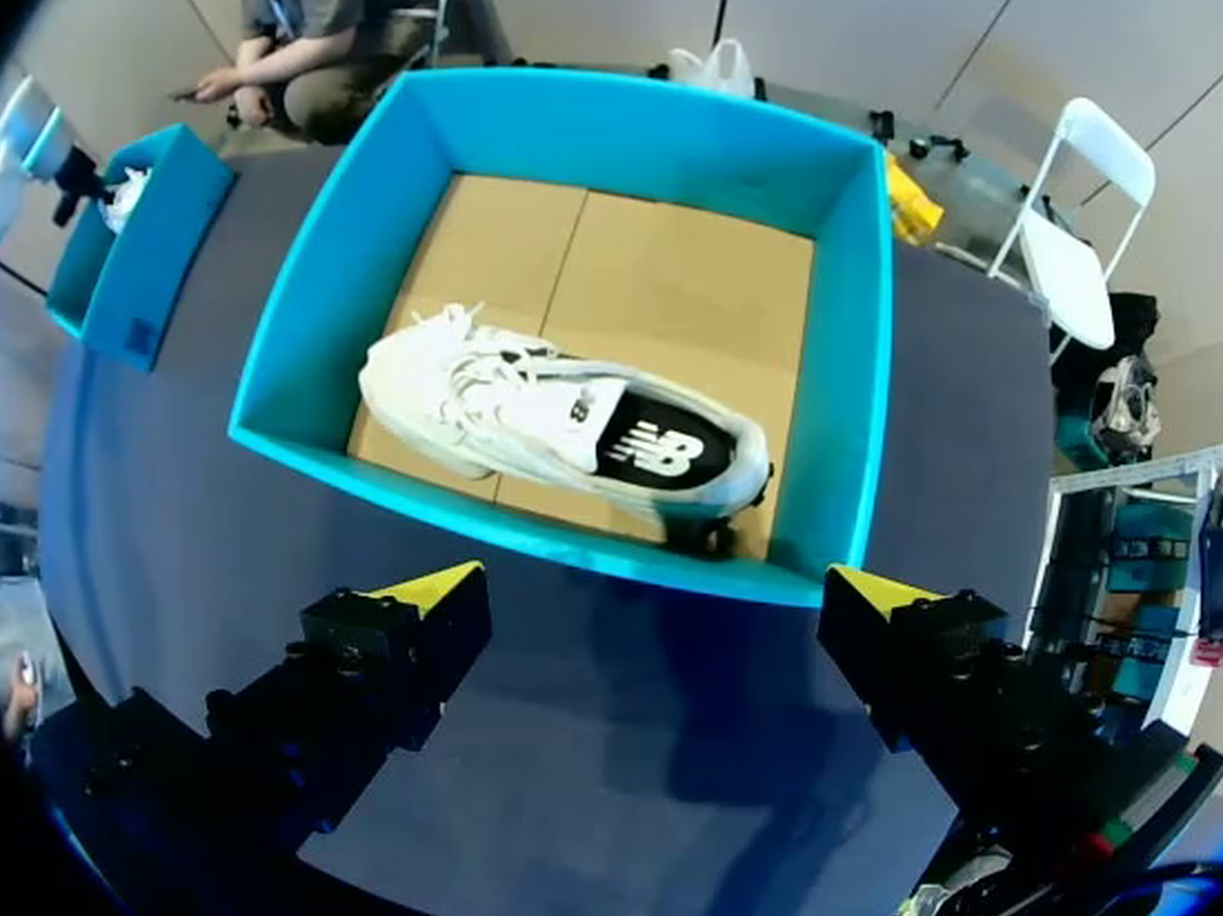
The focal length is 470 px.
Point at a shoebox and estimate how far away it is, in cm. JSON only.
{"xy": [741, 210], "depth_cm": 38.2}
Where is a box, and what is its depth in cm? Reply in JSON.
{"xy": [774, 167], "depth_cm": 32.0}
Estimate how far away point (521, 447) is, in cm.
24.5
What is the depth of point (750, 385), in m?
0.365
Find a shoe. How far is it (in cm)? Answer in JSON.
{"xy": [483, 399], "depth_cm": 25.9}
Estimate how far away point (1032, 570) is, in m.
0.345
